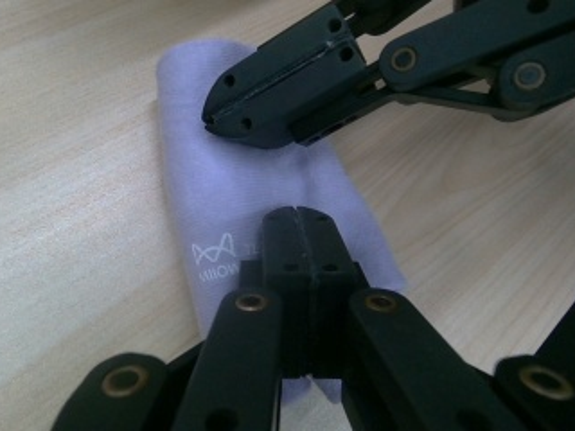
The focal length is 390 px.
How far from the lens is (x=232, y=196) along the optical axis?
0.301 ft

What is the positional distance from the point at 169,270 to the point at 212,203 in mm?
37

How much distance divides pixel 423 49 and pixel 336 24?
0.062 feet

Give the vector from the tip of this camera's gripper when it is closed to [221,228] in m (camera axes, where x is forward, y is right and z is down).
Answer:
(-0.024, -0.016, -0.004)

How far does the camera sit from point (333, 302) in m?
0.07

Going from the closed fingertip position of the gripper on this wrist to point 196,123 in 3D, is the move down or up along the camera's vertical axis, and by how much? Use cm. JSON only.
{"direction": "up", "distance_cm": 3.0}

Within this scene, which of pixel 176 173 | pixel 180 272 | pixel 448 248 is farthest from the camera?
pixel 448 248

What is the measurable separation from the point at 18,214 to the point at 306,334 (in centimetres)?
8.7

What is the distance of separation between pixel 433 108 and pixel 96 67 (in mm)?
133

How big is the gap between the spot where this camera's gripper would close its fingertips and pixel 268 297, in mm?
46

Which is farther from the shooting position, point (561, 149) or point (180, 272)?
point (561, 149)

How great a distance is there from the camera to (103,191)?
113 mm

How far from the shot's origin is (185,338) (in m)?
0.11

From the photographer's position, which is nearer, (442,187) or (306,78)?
(306,78)

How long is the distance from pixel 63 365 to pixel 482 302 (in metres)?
0.15

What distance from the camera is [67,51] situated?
116 mm

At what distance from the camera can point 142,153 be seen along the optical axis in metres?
0.12

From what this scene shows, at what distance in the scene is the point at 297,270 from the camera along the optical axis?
7.4cm

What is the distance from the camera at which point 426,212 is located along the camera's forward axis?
0.519ft

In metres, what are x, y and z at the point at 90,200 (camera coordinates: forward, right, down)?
(0.111, -0.058, -0.005)

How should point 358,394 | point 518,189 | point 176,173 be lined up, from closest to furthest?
point 358,394
point 176,173
point 518,189

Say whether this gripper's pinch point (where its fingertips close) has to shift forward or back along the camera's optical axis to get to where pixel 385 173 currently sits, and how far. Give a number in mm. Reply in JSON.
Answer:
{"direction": "forward", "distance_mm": 40}

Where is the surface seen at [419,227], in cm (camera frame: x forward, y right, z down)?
(15.5, 5.1, 0.5)

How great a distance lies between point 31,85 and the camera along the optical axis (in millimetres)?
110

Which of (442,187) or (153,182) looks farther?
(442,187)

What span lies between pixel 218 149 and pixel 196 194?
1.2cm

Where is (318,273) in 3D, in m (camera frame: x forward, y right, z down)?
(0.073, 0.006, 0.011)
